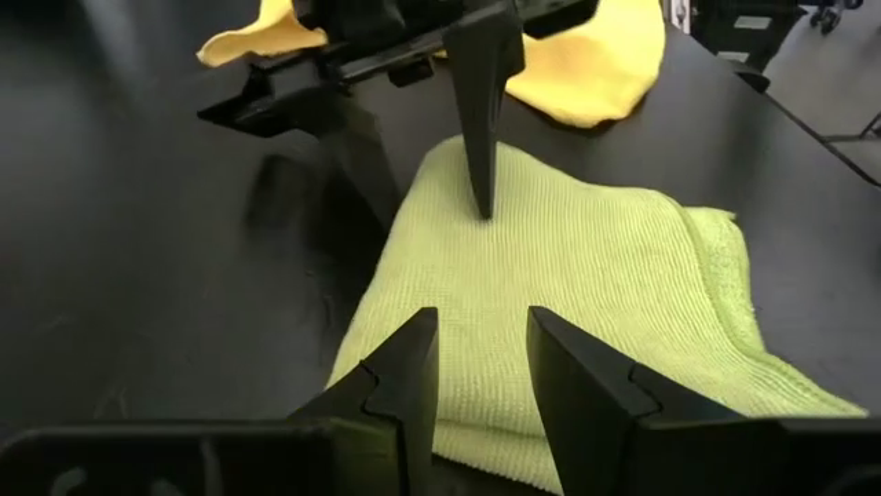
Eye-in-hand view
Q1. how far left or right do the fingers have to go to be in line with the green towel at pixel (588,250)
Tell me briefly.
A1. Approximately 2.2 in right.

Q2. How far should the hand move laterally to line up with the yellow towel at pixel (588,76)? Tell me briefly.
A2. Close to 3.6 in right.

Q3. The yellow towel at pixel (588,76) relative to the end effector axis, up/down, as seen from the wrist camera? Answer in a sentence.
A3. Go 2.6 in up.

Q4. From the fingertips, how far forward (along the gripper axis) is the green towel at pixel (588,250)? Tell me briefly.
A4. Roughly 3.9 in ahead of the tips.

Q5. Looking at this photo, what's the depth of the yellow towel at pixel (588,76)? Tell me briefly.
A5. About 12.3 in from the camera.

